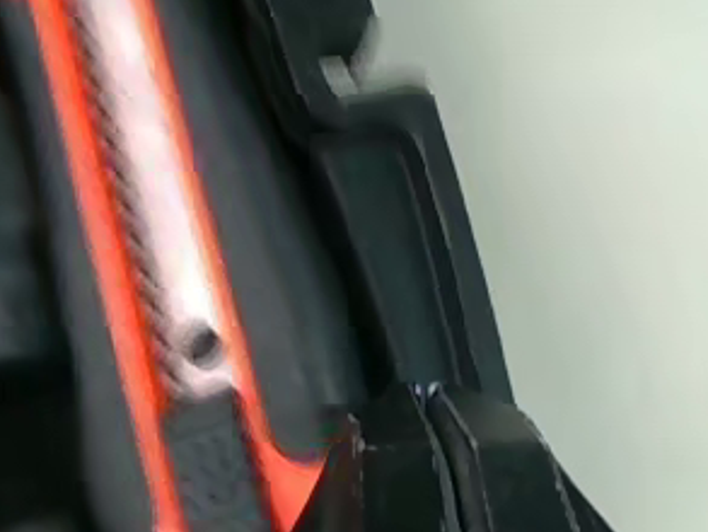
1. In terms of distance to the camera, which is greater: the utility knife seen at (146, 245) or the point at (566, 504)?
utility knife seen at (146, 245)
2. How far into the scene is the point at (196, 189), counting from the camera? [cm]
12.6
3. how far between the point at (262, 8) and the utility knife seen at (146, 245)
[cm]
3.7
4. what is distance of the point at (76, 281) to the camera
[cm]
12.4
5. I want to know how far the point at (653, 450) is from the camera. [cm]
14.5
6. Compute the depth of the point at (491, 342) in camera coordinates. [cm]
12.0
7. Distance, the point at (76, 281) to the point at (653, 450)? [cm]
8.9
